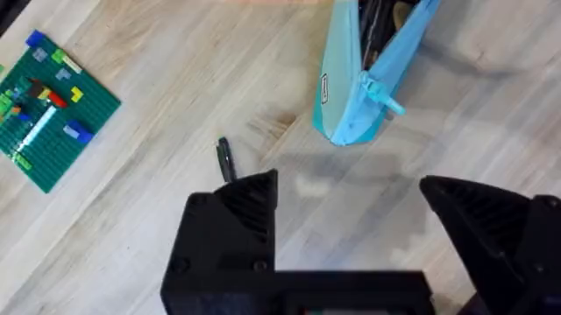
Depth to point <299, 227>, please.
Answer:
391mm.
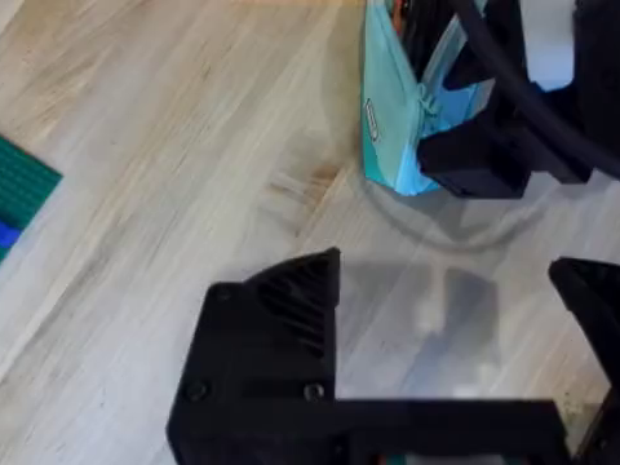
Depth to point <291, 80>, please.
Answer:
422mm.
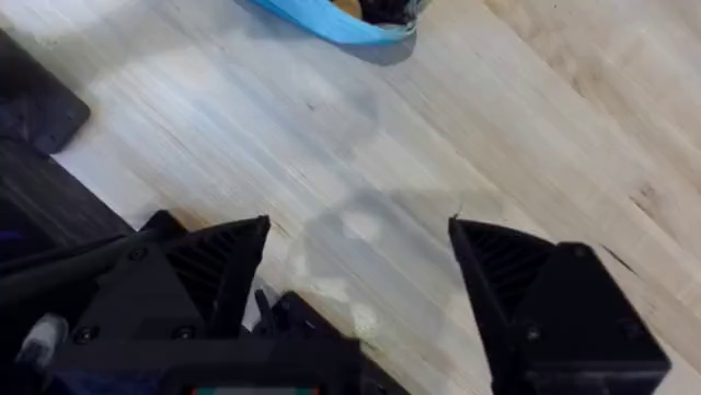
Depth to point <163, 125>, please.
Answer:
452mm.
